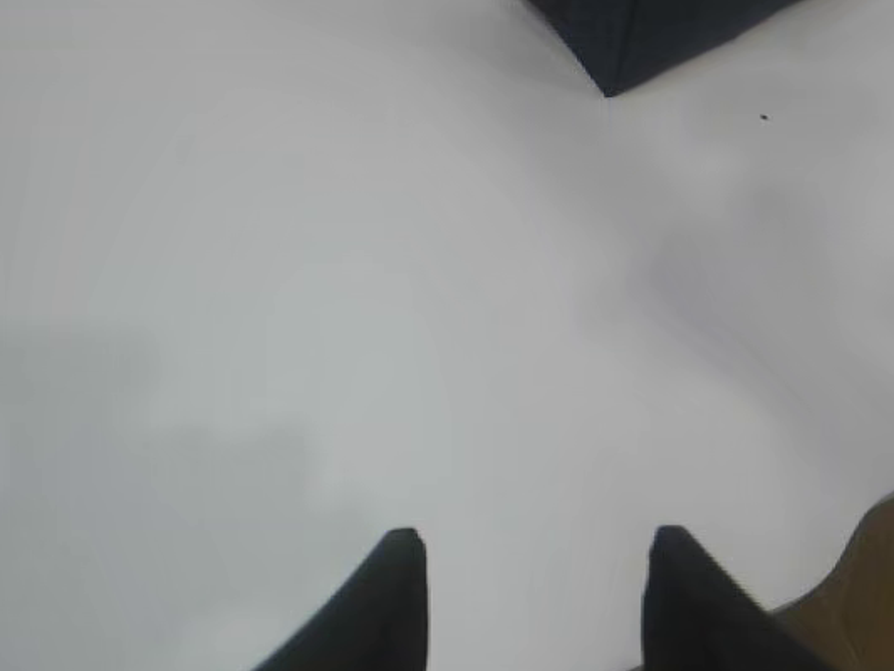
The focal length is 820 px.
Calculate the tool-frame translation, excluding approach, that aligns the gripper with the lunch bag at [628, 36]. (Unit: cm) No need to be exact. right: 5cm, then up: 8cm
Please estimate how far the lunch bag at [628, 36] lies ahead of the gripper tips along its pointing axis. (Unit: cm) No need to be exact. 39cm
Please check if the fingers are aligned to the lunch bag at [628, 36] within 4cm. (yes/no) no
